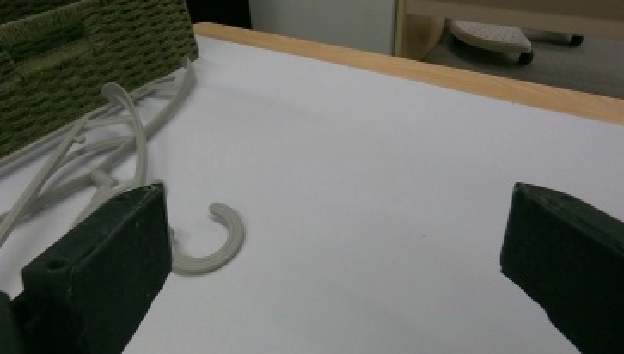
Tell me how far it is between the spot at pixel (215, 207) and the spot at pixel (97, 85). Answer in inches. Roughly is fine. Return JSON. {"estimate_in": 10}
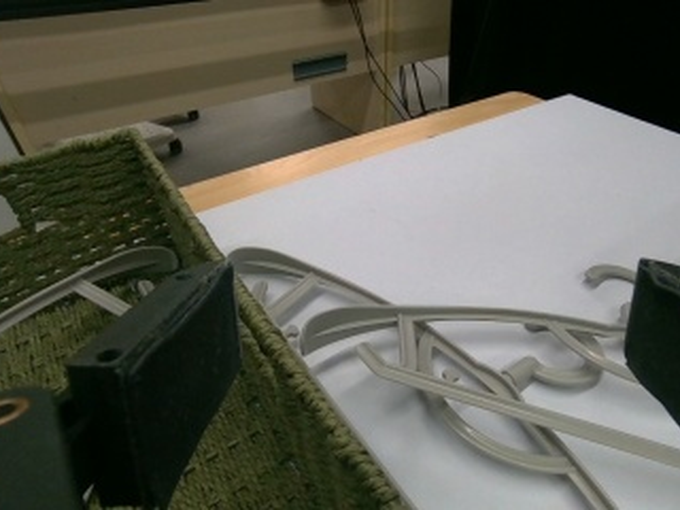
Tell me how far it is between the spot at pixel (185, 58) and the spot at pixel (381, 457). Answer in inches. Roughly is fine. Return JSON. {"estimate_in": 54}
